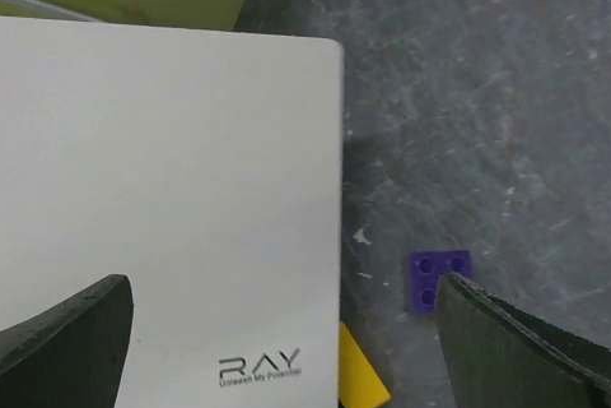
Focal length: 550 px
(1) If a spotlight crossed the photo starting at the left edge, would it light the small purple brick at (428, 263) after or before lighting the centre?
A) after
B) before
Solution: A) after
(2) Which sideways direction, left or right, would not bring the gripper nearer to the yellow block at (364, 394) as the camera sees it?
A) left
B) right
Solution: A) left
